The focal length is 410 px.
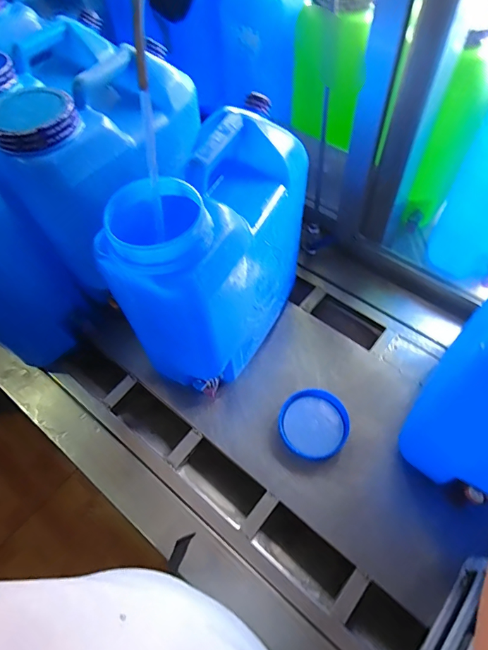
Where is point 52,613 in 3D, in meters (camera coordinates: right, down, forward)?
(-0.122, 0.183, 0.263)

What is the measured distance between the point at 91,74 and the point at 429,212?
702 mm

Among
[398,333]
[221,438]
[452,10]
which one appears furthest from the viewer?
[398,333]

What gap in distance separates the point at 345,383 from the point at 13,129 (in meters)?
0.66

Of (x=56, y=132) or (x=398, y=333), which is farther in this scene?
(x=398, y=333)

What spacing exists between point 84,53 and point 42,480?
45.88 inches

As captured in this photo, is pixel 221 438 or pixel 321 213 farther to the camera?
pixel 321 213

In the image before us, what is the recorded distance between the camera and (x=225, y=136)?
524mm

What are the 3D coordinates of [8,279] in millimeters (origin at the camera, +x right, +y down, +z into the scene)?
(-362, -70, 637)

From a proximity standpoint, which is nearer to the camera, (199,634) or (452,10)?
(199,634)

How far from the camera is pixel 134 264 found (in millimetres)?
458

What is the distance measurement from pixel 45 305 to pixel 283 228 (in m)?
0.43

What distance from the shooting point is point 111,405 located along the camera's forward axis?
0.77 m

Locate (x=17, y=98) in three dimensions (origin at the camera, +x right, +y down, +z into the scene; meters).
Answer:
(-0.327, -0.327, 0.598)

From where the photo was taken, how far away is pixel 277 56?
868mm

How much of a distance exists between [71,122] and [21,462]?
1118mm

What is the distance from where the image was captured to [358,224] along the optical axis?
864 mm

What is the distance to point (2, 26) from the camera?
2.619 ft

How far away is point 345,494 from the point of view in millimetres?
677

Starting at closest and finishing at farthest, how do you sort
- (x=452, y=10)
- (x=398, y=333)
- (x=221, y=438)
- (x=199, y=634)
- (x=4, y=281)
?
(x=199, y=634), (x=452, y=10), (x=4, y=281), (x=221, y=438), (x=398, y=333)

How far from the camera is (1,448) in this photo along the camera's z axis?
1.30 m

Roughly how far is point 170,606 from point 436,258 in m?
0.83

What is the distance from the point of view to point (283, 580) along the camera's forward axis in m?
0.63
